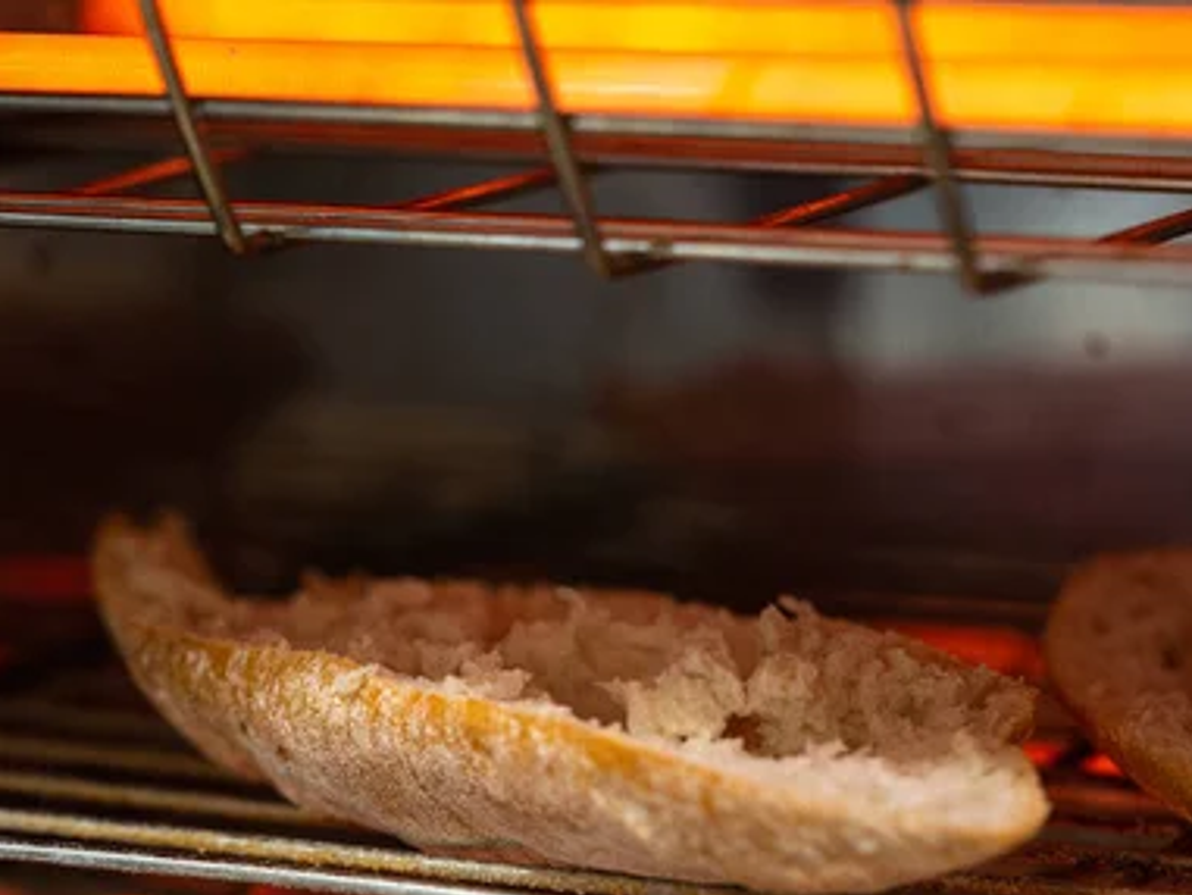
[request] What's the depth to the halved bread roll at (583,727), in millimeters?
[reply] 456 mm.
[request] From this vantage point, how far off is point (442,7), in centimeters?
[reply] 49.1 cm.
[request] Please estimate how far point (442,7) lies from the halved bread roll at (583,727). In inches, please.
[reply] 4.0 in.
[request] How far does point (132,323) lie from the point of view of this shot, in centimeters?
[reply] 60.9 cm.
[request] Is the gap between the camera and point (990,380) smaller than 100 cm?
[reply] Yes.
